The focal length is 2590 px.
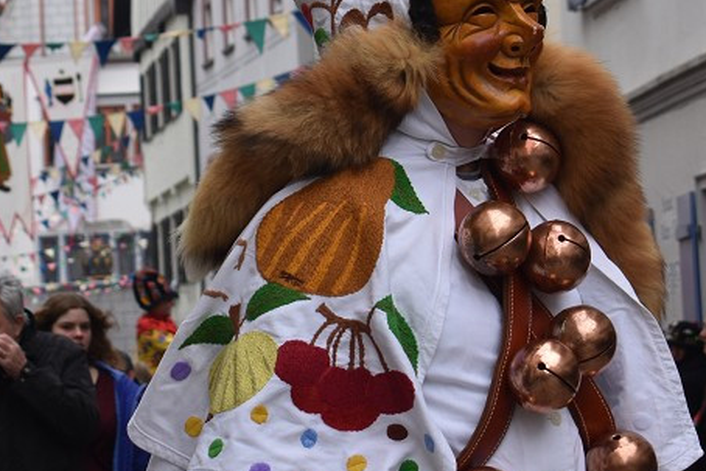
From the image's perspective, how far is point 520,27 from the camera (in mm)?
4628

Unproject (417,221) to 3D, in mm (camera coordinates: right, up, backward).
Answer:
(112, 24, -4514)

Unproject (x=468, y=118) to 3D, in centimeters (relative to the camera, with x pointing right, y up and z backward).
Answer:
(21, 21, -460)

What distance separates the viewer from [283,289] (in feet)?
14.5

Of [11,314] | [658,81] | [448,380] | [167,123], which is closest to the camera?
[448,380]

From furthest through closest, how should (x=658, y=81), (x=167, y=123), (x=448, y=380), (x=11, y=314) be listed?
(x=167, y=123) → (x=658, y=81) → (x=11, y=314) → (x=448, y=380)

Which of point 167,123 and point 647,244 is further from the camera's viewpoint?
point 167,123

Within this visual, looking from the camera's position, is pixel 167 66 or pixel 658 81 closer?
pixel 658 81

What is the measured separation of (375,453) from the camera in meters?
4.32

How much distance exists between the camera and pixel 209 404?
4.59m

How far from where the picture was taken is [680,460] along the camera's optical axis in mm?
4685

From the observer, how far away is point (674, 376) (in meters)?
4.72

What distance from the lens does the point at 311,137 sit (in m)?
4.52

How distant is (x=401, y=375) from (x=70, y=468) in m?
4.89

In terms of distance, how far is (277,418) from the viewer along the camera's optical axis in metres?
4.33

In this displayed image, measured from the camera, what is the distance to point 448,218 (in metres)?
4.57

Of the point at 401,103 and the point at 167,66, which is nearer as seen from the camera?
the point at 401,103

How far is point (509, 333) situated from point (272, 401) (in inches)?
17.8

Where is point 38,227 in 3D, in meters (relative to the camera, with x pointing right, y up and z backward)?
(-8.88, 0.21, -72.77)

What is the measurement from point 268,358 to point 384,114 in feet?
1.66

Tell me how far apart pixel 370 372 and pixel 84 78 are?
183ft

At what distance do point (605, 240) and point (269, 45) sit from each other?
1222 inches

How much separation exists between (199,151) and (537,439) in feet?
126
